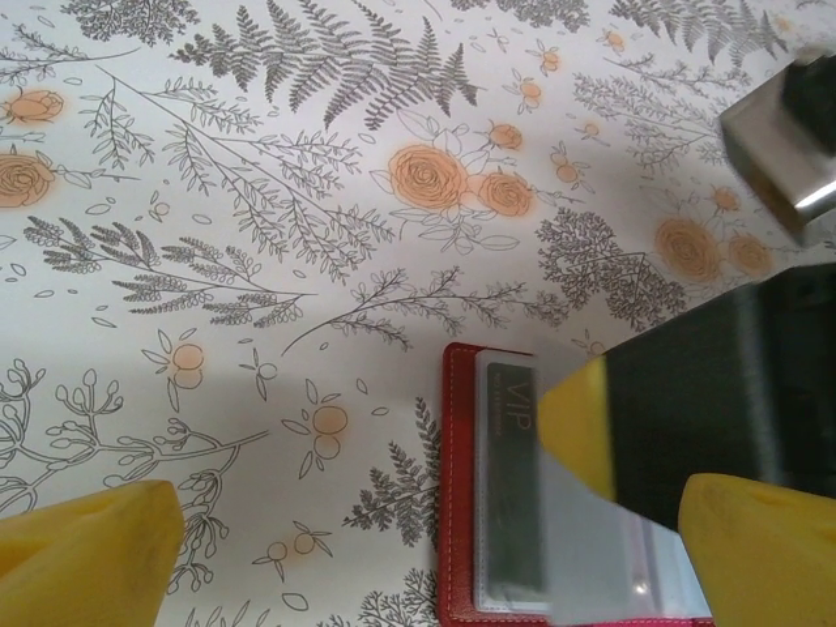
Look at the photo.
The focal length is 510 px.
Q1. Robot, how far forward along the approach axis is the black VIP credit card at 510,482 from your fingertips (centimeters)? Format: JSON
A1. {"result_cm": 7.3}

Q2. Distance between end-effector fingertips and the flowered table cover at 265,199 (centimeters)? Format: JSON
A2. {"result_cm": 17.3}

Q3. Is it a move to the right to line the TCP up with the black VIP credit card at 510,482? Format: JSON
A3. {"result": true}

